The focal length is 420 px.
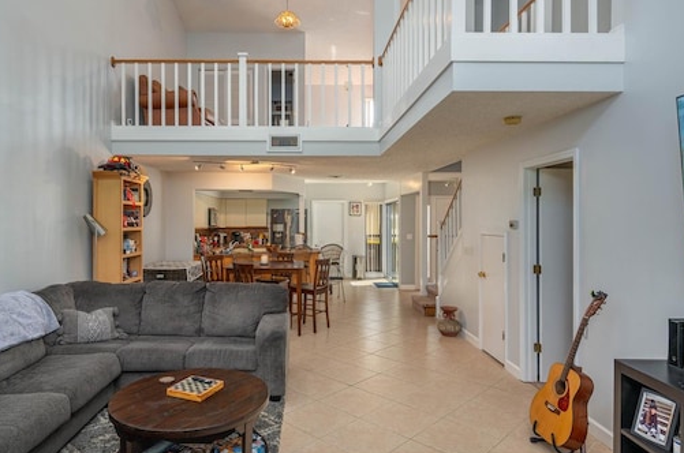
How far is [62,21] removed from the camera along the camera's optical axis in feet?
12.7

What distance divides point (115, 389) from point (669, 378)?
3453 millimetres

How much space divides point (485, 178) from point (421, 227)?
3.10m

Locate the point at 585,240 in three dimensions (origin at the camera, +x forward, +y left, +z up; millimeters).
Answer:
(3171, -1709, -100)

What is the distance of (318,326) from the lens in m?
5.95

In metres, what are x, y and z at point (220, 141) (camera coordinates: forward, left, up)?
(5.27, 1.56, 1.09)

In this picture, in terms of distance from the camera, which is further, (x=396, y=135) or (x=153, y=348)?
(x=396, y=135)

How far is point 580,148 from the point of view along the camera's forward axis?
126 inches

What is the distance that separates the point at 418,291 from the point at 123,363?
22.2 ft

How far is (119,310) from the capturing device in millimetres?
3705

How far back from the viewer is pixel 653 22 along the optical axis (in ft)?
8.17

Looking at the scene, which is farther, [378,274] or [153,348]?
[378,274]

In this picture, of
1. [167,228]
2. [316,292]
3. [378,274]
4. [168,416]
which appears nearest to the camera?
[168,416]

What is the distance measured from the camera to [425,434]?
2.98 meters

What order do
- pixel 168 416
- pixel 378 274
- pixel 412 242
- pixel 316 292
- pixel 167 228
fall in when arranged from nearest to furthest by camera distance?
pixel 168 416, pixel 316 292, pixel 167 228, pixel 412 242, pixel 378 274

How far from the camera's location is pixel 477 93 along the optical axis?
8.86 feet

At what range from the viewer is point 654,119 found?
249 cm

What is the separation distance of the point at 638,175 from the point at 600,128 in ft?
1.65

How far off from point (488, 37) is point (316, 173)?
5.57 meters

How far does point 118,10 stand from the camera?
5204 mm

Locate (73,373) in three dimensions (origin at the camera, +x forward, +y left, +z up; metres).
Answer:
(2.65, 1.78, -0.97)

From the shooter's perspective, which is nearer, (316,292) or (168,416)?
(168,416)

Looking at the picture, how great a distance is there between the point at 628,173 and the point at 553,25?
255 cm
